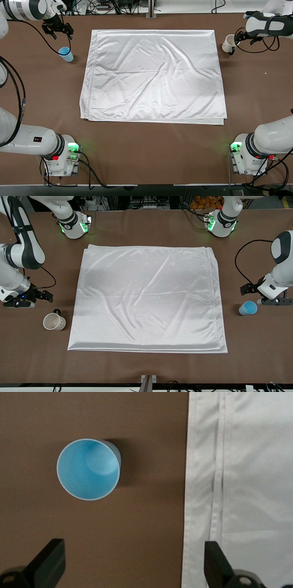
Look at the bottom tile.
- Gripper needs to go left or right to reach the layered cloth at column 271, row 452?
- right
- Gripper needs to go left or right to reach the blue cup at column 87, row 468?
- left
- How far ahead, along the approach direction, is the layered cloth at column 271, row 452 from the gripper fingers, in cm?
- 19.8 centimetres
